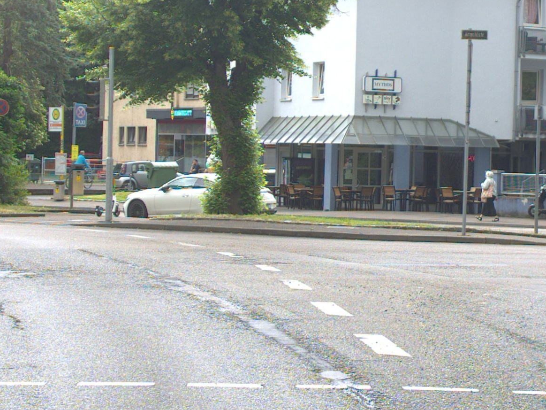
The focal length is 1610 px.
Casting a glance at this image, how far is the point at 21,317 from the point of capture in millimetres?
14926

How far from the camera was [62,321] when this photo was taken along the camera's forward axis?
48.1 ft

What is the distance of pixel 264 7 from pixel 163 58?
309 cm

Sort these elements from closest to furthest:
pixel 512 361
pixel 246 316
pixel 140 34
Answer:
1. pixel 512 361
2. pixel 246 316
3. pixel 140 34

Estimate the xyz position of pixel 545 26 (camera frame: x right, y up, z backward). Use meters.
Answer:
(10.18, 6.62, -59.69)

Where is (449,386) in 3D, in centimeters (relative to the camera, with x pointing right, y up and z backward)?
(118, -121, -1077)

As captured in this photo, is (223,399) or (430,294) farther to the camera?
(430,294)

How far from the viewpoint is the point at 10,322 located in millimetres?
14442

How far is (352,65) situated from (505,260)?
105 feet

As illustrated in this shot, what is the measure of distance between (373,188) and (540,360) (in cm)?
4499

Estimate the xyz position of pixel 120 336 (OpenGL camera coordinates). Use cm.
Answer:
(-126, -108, -1340)

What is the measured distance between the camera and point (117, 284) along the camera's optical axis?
1849 cm

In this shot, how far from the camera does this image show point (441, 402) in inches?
392

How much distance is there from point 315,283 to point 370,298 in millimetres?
1921

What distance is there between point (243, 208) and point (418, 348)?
25986 millimetres

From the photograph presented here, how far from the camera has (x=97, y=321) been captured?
577 inches

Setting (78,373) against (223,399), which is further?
(78,373)

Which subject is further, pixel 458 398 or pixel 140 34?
pixel 140 34

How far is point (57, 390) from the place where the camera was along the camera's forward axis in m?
10.2

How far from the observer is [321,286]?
19.1 m

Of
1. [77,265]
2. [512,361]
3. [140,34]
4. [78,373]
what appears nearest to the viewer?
[78,373]

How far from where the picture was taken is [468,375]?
37.2 ft

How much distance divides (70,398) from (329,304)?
22.9 ft
